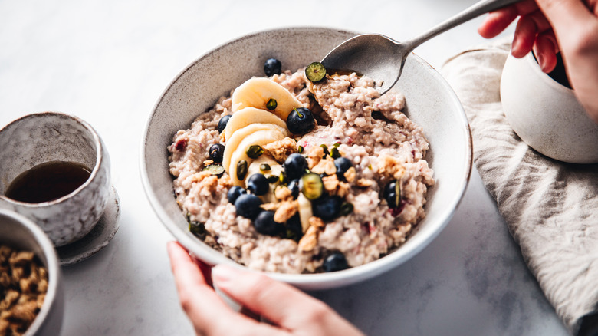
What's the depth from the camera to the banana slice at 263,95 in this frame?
317 mm.
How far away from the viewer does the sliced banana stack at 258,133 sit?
304 mm.
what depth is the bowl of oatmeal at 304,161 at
286 mm.
